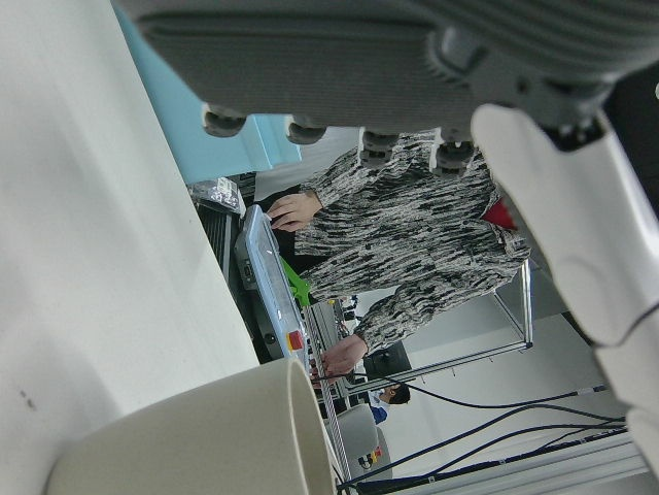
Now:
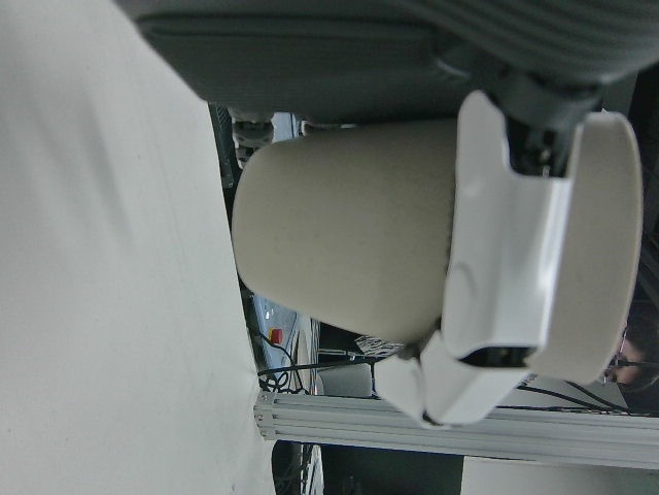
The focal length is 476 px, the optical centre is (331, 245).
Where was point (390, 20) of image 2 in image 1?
on the gripper
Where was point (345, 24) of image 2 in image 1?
on the gripper
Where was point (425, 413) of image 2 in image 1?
on the gripper
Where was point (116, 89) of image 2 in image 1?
[161, 338]
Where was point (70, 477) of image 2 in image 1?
out of view
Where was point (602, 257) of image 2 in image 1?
out of view
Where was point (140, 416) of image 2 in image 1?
out of view
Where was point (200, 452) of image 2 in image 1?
out of view
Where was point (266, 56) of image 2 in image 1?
on the gripper
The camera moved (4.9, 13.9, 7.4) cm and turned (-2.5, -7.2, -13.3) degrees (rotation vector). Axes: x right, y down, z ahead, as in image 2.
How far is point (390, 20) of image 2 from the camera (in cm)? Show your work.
Same point in image 1: it moves with the camera, so can't triangulate
Depth ≈ 6.9 cm
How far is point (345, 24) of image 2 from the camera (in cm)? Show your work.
Same point in image 1: it moves with the camera, so can't triangulate
Depth ≈ 7.0 cm
